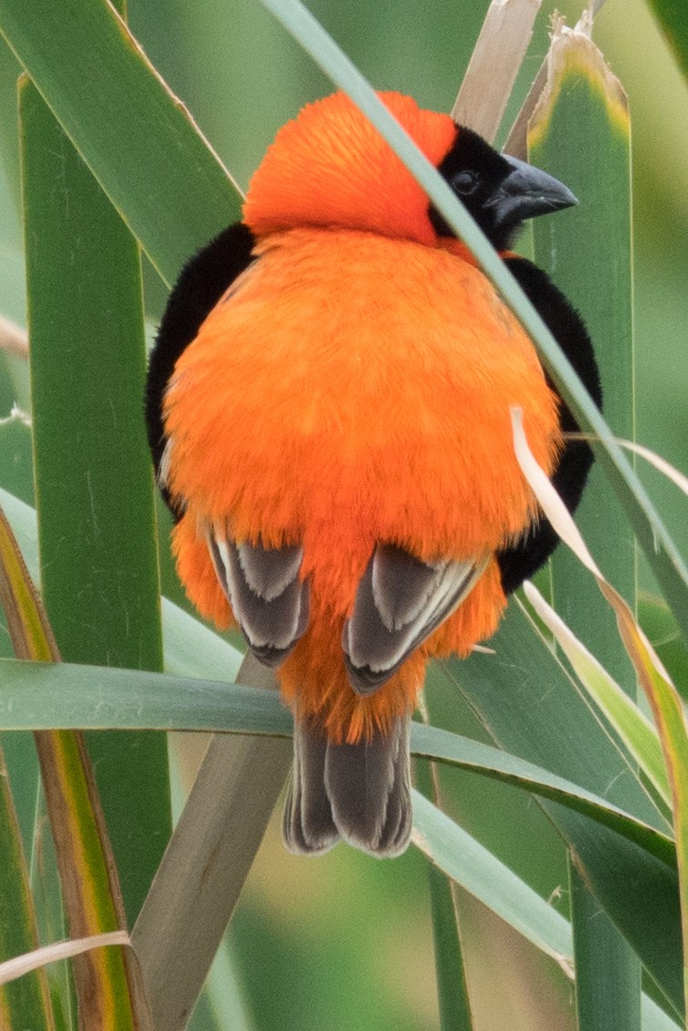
What's the distance from my viewpoint to the broad green leaf at (94, 465), in cm?
=> 27.3
Is it the surface at (481, 486) or the surface at (277, 85) that's closer to the camera?
=> surface at (481, 486)
For this image, is the surface at (663, 348) less than 60 centimetres away from the camera?
=> yes
